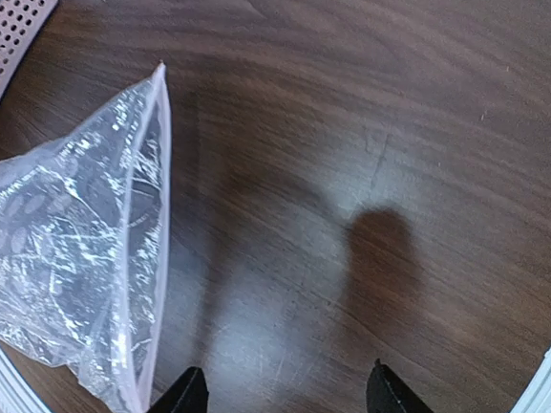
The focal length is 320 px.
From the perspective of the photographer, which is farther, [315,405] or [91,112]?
[91,112]

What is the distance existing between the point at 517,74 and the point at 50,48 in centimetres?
46.4

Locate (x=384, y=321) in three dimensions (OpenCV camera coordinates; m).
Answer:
(0.066, 0.070, 0.182)

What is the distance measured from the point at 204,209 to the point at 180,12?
173 mm

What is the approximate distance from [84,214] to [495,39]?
31.0 cm

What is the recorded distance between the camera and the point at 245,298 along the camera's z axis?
20.7 centimetres

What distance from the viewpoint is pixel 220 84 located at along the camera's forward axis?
22.0 centimetres

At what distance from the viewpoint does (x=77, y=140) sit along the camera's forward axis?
195mm

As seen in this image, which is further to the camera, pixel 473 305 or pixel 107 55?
pixel 107 55

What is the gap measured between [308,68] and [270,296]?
152mm

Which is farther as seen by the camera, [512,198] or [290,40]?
[290,40]

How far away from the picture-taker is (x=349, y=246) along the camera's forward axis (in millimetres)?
190

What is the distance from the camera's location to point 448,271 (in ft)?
0.57

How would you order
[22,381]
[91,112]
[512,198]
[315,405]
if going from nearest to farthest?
1. [512,198]
2. [315,405]
3. [91,112]
4. [22,381]

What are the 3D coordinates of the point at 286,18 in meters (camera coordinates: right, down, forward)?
(0.007, -0.137, 0.209)

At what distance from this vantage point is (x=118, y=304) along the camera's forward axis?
0.16 metres

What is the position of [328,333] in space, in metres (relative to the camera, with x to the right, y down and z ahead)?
(0.033, 0.079, 0.191)

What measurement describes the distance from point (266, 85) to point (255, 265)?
12.0 cm

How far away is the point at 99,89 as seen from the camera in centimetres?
25.7

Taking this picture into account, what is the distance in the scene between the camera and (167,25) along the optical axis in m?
0.24

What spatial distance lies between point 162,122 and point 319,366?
7.26 inches

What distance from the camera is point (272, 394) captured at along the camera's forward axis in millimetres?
199

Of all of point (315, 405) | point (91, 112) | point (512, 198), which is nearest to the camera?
point (512, 198)
